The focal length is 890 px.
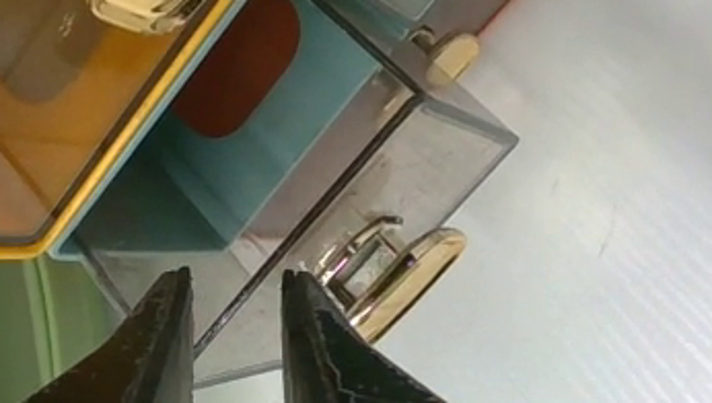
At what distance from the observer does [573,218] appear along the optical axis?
0.969ft

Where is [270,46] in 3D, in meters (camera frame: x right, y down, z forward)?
(-0.024, -0.043, 0.242)

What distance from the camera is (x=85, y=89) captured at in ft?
0.522

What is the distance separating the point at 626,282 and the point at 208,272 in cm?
13.3

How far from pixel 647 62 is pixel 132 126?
178 mm

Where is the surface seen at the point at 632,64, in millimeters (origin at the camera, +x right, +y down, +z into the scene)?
(85, -43, 290)

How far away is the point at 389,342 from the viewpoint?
1.043ft

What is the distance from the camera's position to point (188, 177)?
253 millimetres

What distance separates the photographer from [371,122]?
241 mm

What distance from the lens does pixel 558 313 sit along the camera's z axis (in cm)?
29.6

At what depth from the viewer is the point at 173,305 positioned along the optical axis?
0.394ft

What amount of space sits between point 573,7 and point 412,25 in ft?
0.304

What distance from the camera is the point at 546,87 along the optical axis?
0.300 m

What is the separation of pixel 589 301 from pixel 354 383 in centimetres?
21.0

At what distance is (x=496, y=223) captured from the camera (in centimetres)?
30.5

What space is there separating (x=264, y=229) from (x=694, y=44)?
144 millimetres

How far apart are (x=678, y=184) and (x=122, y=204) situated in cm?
16.8

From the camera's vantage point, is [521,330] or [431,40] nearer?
[431,40]

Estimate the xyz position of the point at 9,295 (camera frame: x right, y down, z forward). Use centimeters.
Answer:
(-11.3, 3.1, 27.9)

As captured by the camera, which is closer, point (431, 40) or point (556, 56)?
point (431, 40)
